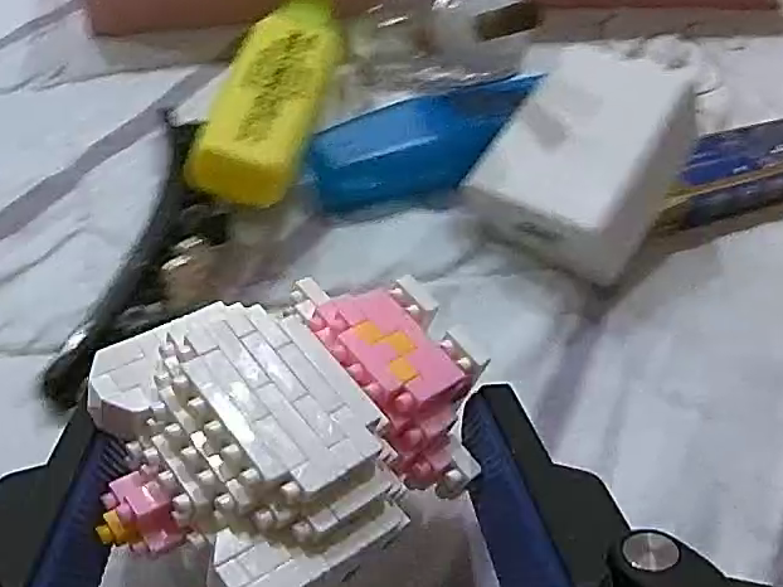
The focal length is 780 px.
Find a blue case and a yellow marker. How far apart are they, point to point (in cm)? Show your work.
Blue case: at (409, 155), depth ≈ 18.4 cm
Yellow marker: at (264, 115), depth ≈ 17.5 cm
Gap in the image plane ≈ 3.5 cm
Depth gap = 18.4 - 17.5 = 0.9 cm
Distance = √(gap in the image plane² + depth gap²) = √(3.5² + 0.9²) = 3.6 cm
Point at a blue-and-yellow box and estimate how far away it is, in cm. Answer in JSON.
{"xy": [752, 166], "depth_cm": 18.4}
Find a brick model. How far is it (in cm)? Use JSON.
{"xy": [272, 404], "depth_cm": 9.6}
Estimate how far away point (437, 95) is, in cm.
19.7
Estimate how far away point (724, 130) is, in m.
0.21
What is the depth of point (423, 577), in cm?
11.8
